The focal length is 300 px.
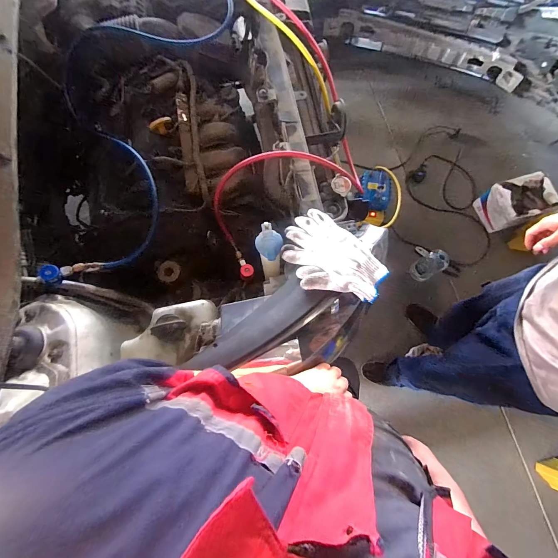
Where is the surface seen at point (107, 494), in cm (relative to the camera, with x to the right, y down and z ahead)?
(-9.3, 11.6, 16.0)

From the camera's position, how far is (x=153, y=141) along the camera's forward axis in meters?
0.72

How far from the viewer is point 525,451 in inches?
50.15

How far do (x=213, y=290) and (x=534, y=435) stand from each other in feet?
4.89

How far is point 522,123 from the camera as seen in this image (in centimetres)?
172.3

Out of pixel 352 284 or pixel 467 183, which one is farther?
pixel 467 183

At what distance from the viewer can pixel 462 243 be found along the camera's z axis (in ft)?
5.41

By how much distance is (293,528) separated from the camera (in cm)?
19.0

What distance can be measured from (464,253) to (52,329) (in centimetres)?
183.5

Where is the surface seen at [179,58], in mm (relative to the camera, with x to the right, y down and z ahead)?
(-272, -605, 815)

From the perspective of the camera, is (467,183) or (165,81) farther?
(467,183)

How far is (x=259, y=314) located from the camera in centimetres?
52.4

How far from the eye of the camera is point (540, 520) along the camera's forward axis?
1.20 m

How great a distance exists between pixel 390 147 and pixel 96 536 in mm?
2578

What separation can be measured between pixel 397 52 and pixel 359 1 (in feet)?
1.17

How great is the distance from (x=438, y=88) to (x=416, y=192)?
74.5 cm

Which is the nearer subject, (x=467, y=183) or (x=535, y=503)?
(x=535, y=503)

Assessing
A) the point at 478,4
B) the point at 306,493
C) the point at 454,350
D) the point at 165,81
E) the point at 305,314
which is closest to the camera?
the point at 306,493

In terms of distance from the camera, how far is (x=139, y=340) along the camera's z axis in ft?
1.99

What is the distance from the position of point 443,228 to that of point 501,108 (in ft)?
2.69

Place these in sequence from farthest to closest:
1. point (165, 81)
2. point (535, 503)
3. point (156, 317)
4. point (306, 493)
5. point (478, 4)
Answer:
1. point (478, 4)
2. point (535, 503)
3. point (165, 81)
4. point (156, 317)
5. point (306, 493)

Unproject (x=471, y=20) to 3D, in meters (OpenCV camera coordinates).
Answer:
(1.043, -1.403, 1.614)

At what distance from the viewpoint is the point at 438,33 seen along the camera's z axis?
1.72 metres
